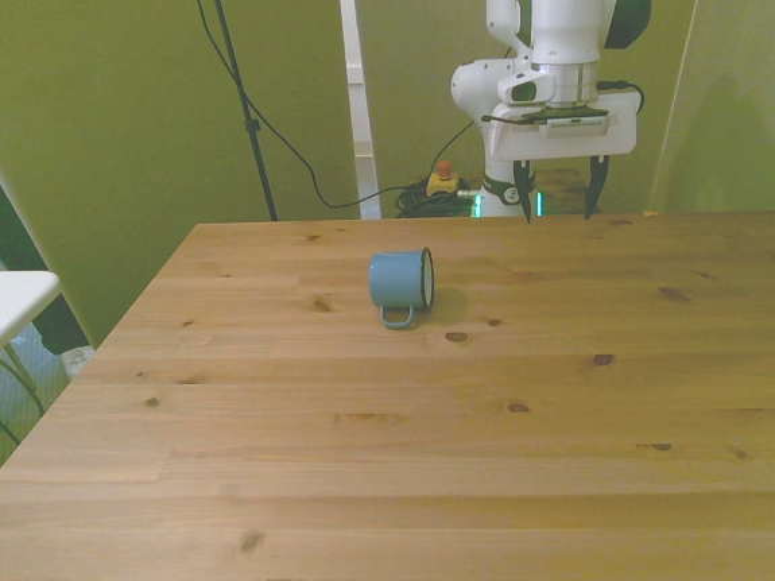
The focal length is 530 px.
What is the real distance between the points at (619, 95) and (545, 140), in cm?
11.2
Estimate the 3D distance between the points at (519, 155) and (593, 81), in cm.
13.0
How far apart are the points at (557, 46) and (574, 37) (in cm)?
2.2
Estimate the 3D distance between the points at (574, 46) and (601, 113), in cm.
10.2
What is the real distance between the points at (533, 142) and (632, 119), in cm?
13.2
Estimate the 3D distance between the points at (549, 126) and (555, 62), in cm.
8.6
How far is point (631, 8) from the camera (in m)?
0.69
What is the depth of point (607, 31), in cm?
71.1
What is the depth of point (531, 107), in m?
0.69
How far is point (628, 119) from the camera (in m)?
0.70
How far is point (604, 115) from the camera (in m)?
0.70
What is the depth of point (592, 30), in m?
0.63
